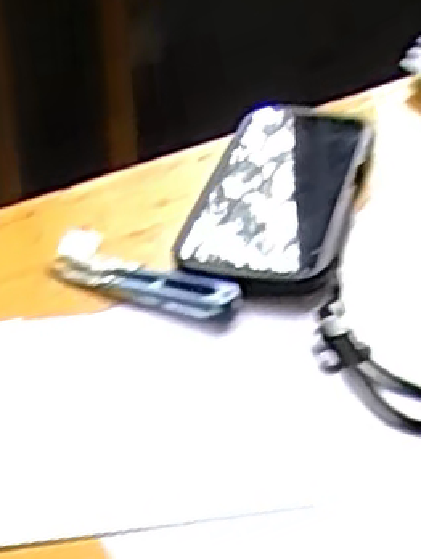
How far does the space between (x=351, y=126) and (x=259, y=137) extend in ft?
0.18

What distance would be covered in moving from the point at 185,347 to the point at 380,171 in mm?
172

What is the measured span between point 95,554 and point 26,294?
0.16 m

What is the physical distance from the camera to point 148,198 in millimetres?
546

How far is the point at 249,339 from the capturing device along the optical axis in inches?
17.73

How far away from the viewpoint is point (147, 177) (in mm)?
560

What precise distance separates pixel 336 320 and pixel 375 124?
17.7 centimetres

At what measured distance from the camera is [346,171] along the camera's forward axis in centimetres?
53.0

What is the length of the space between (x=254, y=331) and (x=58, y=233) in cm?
13.1

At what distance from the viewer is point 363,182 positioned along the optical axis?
1.778ft

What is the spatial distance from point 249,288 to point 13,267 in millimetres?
122

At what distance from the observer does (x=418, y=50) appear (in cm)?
64.7

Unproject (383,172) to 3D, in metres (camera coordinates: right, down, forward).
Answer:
(0.099, -0.061, 0.546)

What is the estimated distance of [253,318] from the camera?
1.509ft

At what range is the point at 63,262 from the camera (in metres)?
0.50

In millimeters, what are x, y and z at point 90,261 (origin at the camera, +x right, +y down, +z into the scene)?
(-60, -10, 498)

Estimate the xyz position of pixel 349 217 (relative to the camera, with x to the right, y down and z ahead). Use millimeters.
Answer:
(74, -33, 513)

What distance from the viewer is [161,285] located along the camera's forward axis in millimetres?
474
